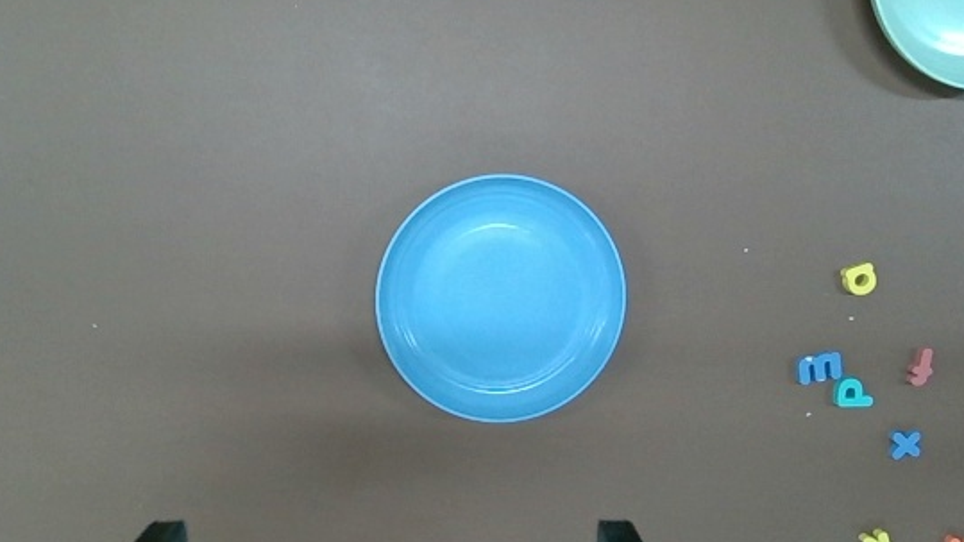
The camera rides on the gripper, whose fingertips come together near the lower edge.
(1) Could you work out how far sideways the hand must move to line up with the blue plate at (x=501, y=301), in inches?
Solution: Around 2.4 in right.
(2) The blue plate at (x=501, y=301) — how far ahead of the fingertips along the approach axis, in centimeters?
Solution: Something like 40.1 cm.
